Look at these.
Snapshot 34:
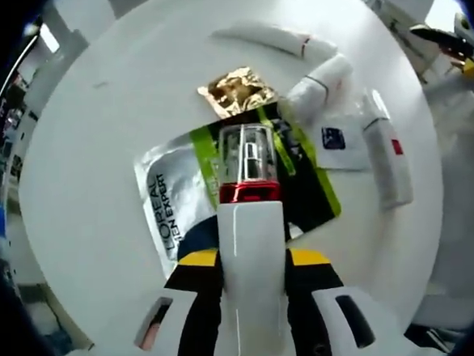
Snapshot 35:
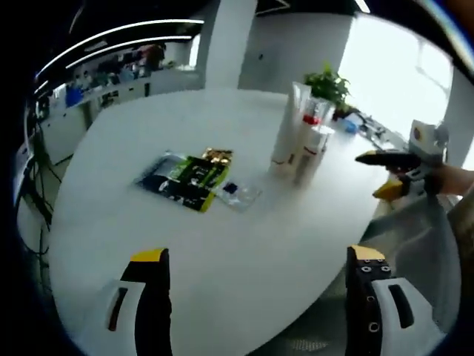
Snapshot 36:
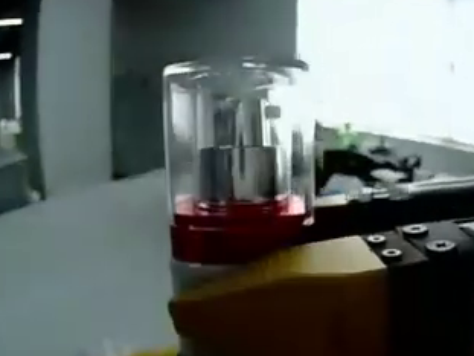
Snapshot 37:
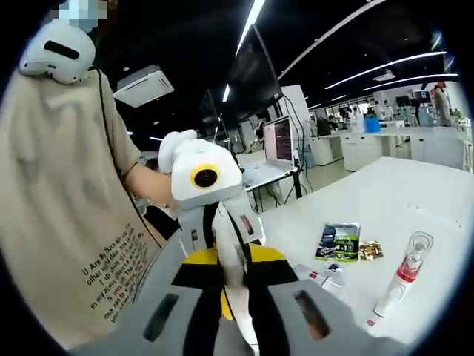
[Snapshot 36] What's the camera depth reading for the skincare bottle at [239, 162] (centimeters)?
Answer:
7.5 cm.
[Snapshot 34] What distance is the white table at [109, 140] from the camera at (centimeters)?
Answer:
16.6 cm.
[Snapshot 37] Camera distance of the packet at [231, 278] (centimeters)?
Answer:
8.6 cm.
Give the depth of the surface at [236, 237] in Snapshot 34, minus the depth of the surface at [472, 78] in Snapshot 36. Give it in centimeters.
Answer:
-149.6 cm.
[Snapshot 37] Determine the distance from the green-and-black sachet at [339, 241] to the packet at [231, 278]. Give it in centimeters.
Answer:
37.5 cm.
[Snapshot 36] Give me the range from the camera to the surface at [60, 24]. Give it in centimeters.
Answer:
214.1 cm.
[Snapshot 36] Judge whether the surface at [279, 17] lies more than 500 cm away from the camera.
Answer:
Nope.
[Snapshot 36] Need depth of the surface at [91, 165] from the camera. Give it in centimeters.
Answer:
276.1 cm.
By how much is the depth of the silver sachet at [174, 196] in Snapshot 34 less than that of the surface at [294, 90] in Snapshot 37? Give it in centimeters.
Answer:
373.9 cm.
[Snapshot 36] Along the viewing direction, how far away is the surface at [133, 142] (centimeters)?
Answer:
331.3 cm.
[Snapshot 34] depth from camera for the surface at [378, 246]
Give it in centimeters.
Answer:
11.0 cm.
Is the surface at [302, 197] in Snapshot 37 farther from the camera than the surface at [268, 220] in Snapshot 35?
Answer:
Yep.
